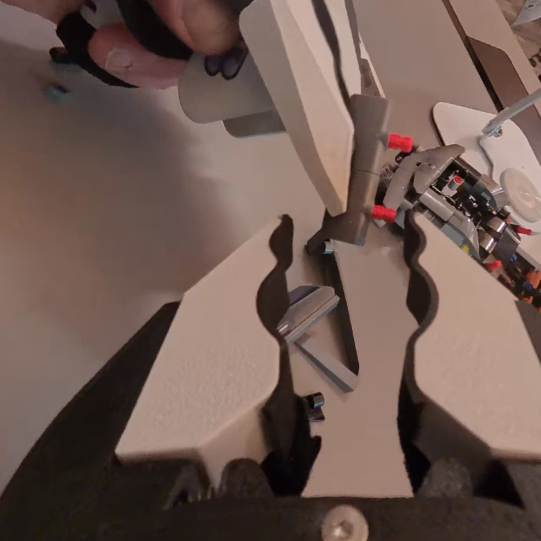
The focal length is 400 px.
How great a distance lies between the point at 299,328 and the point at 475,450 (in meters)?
0.140

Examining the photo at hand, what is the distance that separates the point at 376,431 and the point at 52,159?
21.7 cm

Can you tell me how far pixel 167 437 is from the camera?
69 millimetres

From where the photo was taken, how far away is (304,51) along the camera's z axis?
11.3 cm

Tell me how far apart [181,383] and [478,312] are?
0.206 ft

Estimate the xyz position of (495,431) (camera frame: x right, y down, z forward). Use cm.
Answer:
(3.7, 2.6, 6.0)

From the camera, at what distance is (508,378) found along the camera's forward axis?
67 mm

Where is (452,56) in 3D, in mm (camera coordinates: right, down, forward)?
(223, -261, 438)

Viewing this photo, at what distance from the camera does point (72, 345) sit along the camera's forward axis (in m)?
0.187

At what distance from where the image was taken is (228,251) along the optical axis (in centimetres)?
23.0

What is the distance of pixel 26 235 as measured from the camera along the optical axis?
0.646 ft

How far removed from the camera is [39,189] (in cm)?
20.6

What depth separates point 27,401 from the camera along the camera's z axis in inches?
6.87

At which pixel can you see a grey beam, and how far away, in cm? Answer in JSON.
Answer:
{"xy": [364, 171], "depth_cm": 12.5}
